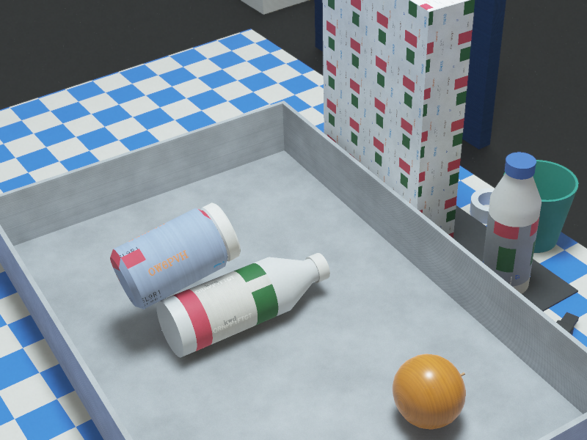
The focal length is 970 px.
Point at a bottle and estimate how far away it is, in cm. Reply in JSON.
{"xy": [513, 222], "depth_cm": 99.5}
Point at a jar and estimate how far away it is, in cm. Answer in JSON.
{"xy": [174, 254], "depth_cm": 95.5}
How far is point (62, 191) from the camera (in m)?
1.15
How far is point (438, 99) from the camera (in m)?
0.99
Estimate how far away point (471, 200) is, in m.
1.17
